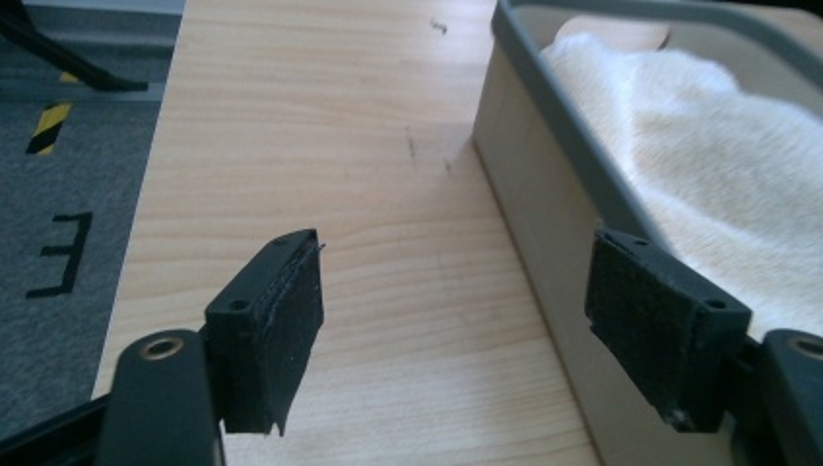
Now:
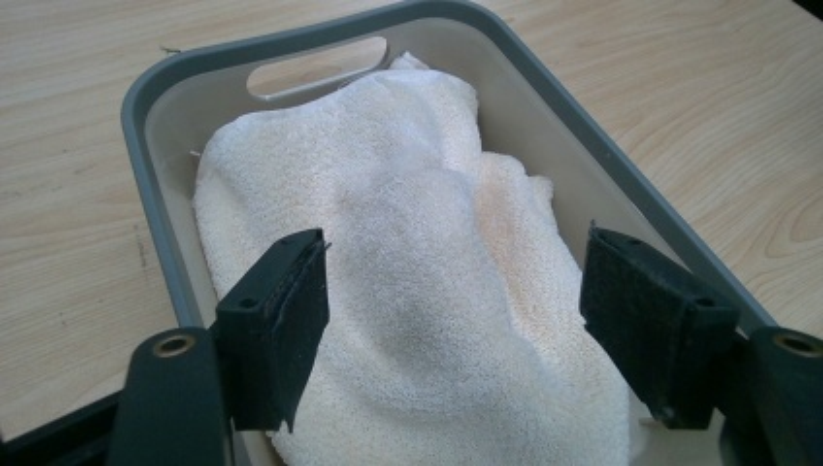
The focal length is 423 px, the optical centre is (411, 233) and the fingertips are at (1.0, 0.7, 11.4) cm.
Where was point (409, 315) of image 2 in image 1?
[778, 188]
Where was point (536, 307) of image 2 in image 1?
out of view
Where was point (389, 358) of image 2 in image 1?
[742, 228]
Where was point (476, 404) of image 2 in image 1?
out of view
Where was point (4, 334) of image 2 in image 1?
[301, 168]
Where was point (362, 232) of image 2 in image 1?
[692, 136]
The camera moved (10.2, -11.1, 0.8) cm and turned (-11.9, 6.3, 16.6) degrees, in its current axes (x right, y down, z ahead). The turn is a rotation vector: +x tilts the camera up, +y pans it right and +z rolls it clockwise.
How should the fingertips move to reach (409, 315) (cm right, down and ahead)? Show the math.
Same point in image 1: (778, 188)
Lens distortion: small
Corrected for the turn = (778, 188) rotated by (11.9, -6.3, -16.6) degrees = (686, 7)
Disparity in y = 7 - 315 = -308 px
Pixels from centre = 7 - 233 = -226 px
Depth = (focal length × move down - pixels from centre × move ahead) / disparity = (423 × (-11.1) - (-226) × 0.8) / (-308) = (-4695.3 - (-180.8)) / (-308) = -4514.5 / (-308) = 14.7 cm
Right of the camera = (x - centre x) × depth / focal length = (409 - 411) × 14.7 / 423 = -0.1 cm
Down from the camera = (y - centre y) × depth / focal length = (315 - 233) × 14.7 / 423 = 2.8 cm
Offset = (right, down, depth) - fingertips = (-0.1, 2.8, 14.7) - (1.0, 0.7, 11.4) = (-1.1, 2.1, 3.3) cm
Would closing now pinch that exact spot? no
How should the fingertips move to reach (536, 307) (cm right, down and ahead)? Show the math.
Same point in image 1: out of view, so can't triangulate
Depth by eye ≈ 17.3 cm
Right of the camera = (x - centre x) × depth / focal length = (536 - 411) × 17.3 / 423 = 5.1 cm
Down from the camera = (y - centre y) × depth / focal length = (307 - 233) × 17.3 / 423 = 3.0 cm
Offset = (right, down, depth) - fingertips = (5.1, 3.0, 17.3) - (1.0, 0.7, 11.4) = (4.1, 2.3, 5.9) cm
Would closing now pinch that exact spot? no
